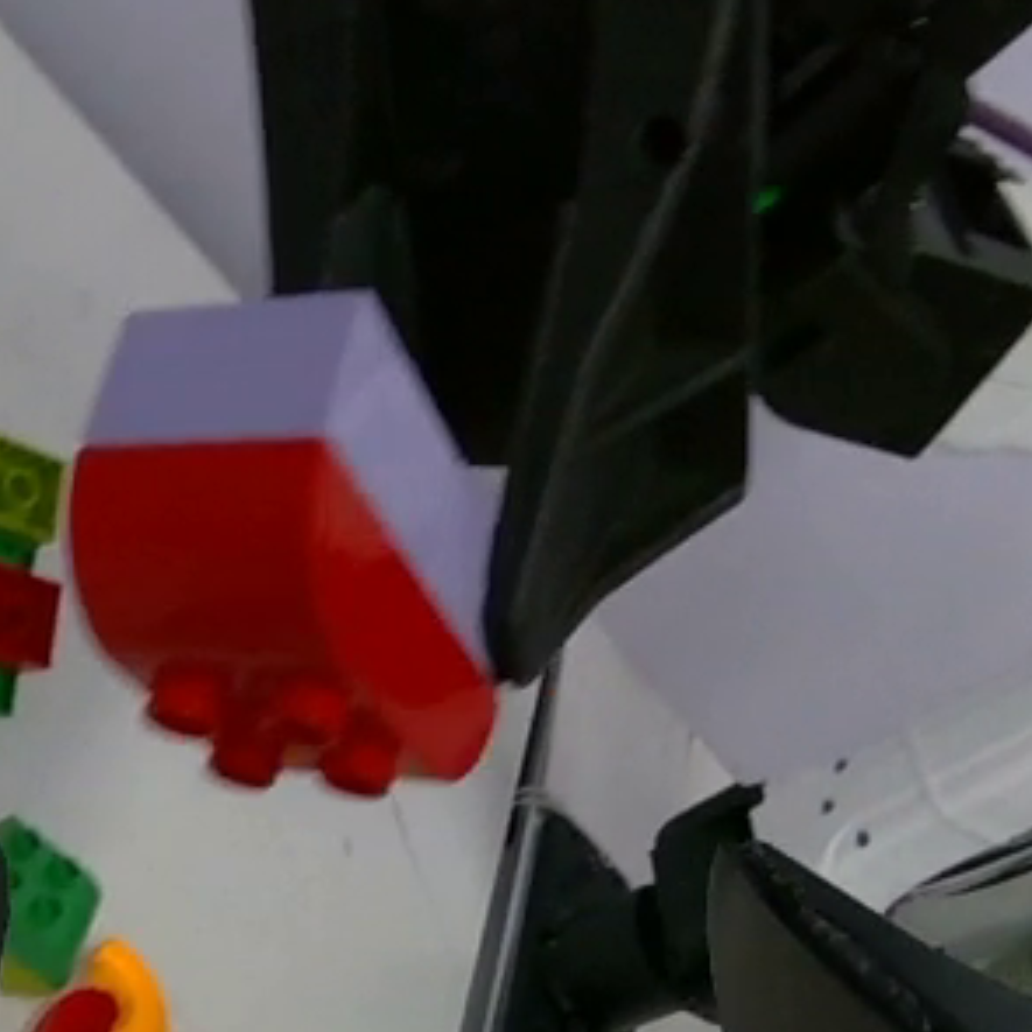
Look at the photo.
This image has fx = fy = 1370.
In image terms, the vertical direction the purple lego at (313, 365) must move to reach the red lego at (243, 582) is down.
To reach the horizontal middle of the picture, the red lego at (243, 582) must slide right.
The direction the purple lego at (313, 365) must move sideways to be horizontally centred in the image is right.
